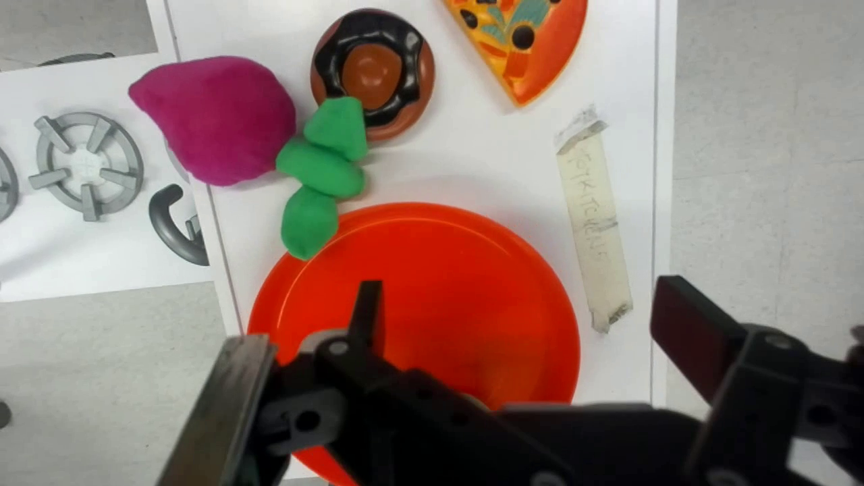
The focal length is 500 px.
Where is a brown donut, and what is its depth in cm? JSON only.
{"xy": [373, 61], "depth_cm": 22.9}
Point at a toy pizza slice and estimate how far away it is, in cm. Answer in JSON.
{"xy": [523, 32], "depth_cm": 23.4}
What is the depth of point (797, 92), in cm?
104.4
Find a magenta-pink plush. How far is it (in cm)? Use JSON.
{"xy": [217, 103], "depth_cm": 21.7}
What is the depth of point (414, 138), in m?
0.263
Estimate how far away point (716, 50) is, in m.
1.021
